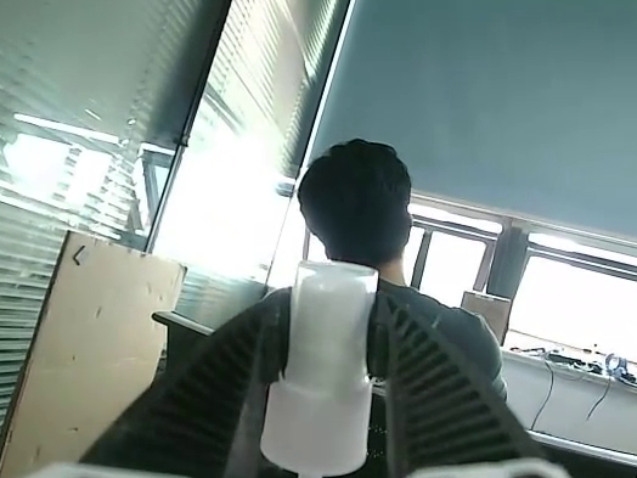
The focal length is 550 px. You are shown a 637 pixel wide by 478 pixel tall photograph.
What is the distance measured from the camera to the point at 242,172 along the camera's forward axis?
1562 mm

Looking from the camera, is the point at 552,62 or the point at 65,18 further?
the point at 552,62

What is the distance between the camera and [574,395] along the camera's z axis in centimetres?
168.7

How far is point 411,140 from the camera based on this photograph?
2.059 meters

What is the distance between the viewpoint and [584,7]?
2009mm

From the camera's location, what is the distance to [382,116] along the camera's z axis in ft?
6.966

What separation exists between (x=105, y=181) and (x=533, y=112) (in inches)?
59.18

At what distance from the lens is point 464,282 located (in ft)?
6.767

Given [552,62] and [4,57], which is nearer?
[4,57]

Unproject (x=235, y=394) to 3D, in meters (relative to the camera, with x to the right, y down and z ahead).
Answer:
(-0.015, 0.028, 0.100)

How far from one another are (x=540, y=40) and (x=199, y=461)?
2246 millimetres

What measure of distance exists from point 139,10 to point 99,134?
26.1cm

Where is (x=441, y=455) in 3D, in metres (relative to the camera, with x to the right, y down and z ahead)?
(0.020, 0.035, 0.086)

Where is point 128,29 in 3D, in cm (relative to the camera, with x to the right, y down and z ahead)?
(-36.3, -40.0, 107.6)

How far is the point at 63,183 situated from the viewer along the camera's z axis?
998 mm

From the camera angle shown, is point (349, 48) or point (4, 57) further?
point (349, 48)

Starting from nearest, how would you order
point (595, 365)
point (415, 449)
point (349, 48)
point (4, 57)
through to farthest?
point (415, 449) → point (4, 57) → point (595, 365) → point (349, 48)

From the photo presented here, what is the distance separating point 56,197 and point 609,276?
171.2 cm

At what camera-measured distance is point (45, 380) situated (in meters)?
0.917

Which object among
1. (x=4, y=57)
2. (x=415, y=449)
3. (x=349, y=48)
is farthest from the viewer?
(x=349, y=48)

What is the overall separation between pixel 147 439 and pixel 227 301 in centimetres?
153.3

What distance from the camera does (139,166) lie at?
1.166m

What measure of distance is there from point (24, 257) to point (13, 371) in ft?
0.627
